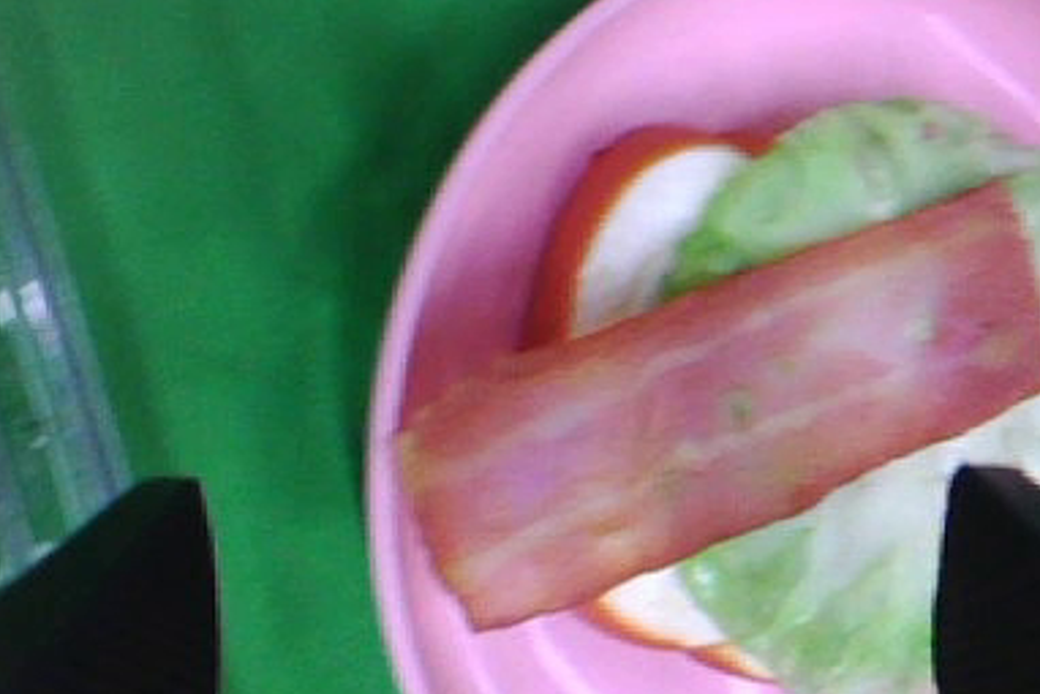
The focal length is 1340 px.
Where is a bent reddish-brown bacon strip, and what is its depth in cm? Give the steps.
Location: (616, 450)
Endpoints: (688, 293), (779, 518)
Apparent size = √((779 − 688)² + (518 − 293)²) = 243 px
Real size ≈ 4.2 cm
Depth = focal length × real size ÷ apparent size = 1340 × 4.2 ÷ 243 = 23.2 cm
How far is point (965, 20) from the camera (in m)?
0.27
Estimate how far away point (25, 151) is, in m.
0.22
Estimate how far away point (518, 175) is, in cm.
23.1
